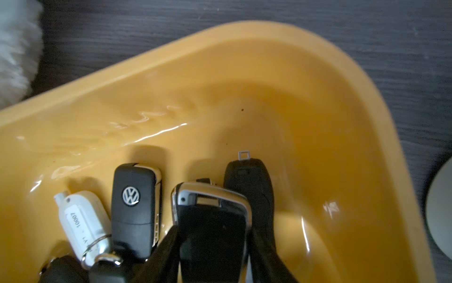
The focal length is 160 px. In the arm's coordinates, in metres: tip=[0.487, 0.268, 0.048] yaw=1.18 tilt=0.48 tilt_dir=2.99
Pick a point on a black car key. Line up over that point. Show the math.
Black car key: pixel (210, 220)
Going straight down, the gripper lands at: (220, 232)
Gap right in the picture ~ -0.003 m
Gap up in the picture ~ 0.015 m
Picture right, in the arm's axes = (cos(yaw), sin(yaw)) = (cos(1.18), sin(1.18)) = (0.381, 0.925)
Picture up, in the arm's axes = (-sin(yaw), cos(yaw)) = (-0.925, 0.381)
Move = gap right * picture right + gap up * picture up = -0.003 * (0.381, 0.925) + 0.015 * (-0.925, 0.381) = (-0.015, 0.003) m
Target = tip + move = (0.487, 0.268) + (-0.015, 0.003) = (0.472, 0.271) m
Distance to move = sqrt((-0.015)**2 + 0.003**2) = 0.015 m
Lined up before moving (within 0.02 m)? 0.015 < 0.02, so yes
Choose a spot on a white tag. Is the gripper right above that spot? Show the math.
White tag: pixel (80, 220)
Going straight down, the gripper lands at: (220, 232)
Gap right in the picture ~ -0.107 m
Gap up in the picture ~ -0.004 m
Picture right, in the arm's axes = (cos(yaw), sin(yaw)) = (cos(1.18), sin(1.18)) = (0.381, 0.925)
Picture up, in the arm's axes = (-sin(yaw), cos(yaw)) = (-0.925, 0.381)
Move = gap right * picture right + gap up * picture up = -0.107 * (0.381, 0.925) + (-0.004) * (-0.925, 0.381) = (-0.037, -0.100) m
Target = tip + move = (0.487, 0.268) + (-0.037, -0.100) = (0.450, 0.168) m
Distance to move = sqrt((-0.037)**2 + (-0.100)**2) = 0.107 m
Lined up (within 0.02 m)? 0.107 >= 0.02, so no
